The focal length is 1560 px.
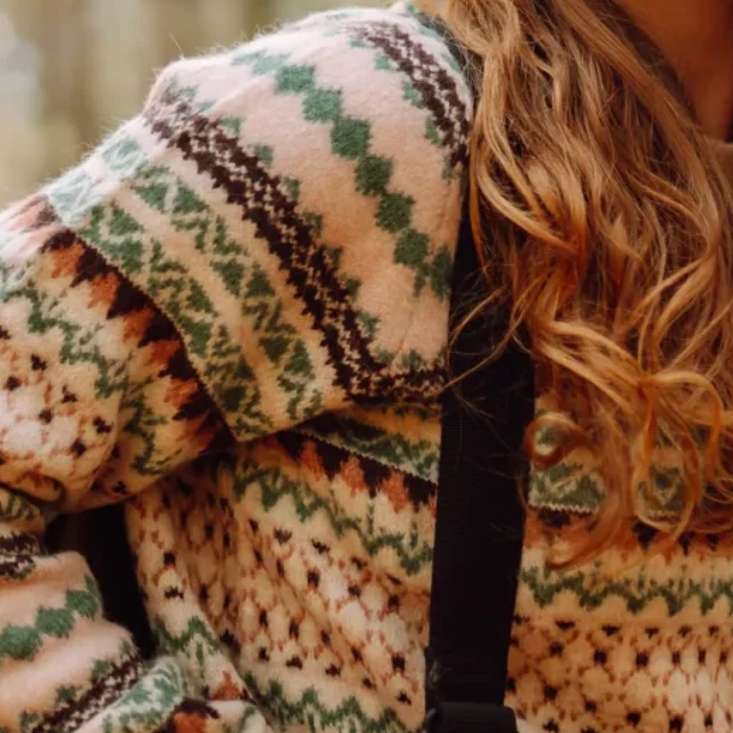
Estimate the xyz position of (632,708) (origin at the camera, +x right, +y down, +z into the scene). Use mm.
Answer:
(285, 364, 1700)

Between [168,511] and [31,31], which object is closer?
[168,511]

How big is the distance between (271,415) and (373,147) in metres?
0.29

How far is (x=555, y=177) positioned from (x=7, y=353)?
1.91 feet

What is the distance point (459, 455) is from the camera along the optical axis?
161cm

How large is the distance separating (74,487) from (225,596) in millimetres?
245

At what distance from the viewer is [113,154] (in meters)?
1.57

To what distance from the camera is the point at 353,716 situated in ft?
5.44

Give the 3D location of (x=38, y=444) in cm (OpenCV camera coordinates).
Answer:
(-31, 7, 152)

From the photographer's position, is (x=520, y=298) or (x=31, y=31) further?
(x=31, y=31)

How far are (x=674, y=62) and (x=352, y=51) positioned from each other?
57 cm

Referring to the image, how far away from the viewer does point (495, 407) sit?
1.62m

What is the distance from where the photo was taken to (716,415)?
1.64 metres

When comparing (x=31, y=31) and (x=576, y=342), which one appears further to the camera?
(x=31, y=31)

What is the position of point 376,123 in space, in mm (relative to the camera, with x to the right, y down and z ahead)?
(10, -247, 1576)

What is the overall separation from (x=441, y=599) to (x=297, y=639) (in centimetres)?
19

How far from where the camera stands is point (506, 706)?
1.58 m

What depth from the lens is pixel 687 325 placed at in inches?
67.6

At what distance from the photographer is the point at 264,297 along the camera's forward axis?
5.13 ft

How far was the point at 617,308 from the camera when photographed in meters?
1.67

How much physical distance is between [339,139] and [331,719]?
0.60 metres
